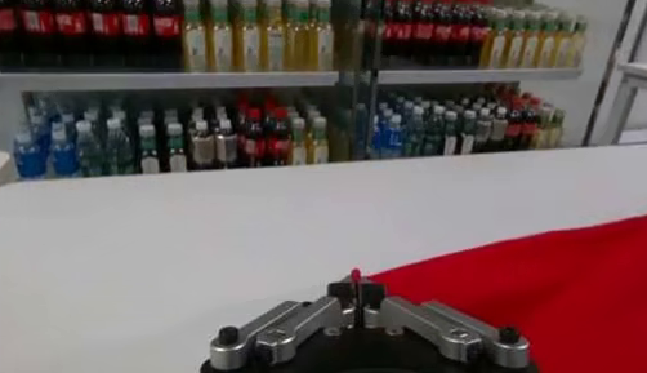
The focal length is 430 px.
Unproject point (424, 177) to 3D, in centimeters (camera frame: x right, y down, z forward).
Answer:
(11.2, -1.0, 46.8)

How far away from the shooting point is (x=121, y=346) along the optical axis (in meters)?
0.245

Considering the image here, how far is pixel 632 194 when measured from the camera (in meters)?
0.471

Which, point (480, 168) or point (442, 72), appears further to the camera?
point (442, 72)

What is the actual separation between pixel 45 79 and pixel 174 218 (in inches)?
34.53

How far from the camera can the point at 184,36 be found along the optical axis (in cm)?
109.9

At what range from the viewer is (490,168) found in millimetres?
502

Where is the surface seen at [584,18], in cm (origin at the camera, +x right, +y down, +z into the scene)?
(93.0, -59.6, 148.8)

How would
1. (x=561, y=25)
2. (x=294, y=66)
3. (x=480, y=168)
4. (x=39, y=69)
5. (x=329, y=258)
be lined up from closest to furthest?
(x=329, y=258) < (x=480, y=168) < (x=39, y=69) < (x=294, y=66) < (x=561, y=25)

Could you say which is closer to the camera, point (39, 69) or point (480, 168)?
point (480, 168)

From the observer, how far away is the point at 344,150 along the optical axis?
4.324ft

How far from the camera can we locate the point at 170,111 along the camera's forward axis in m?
1.285

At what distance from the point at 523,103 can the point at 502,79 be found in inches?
7.79

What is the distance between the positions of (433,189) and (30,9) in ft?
3.375

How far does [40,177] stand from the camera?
1107 millimetres

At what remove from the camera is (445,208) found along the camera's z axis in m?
0.412

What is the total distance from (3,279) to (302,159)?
41.99 inches

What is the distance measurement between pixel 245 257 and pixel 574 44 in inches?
64.01

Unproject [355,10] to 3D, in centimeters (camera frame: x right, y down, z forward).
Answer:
(8.4, -46.4, 112.4)

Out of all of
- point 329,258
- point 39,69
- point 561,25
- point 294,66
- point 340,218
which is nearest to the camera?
point 329,258

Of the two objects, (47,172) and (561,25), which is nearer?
(47,172)

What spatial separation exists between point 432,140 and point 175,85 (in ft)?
2.787

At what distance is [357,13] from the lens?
1111 mm
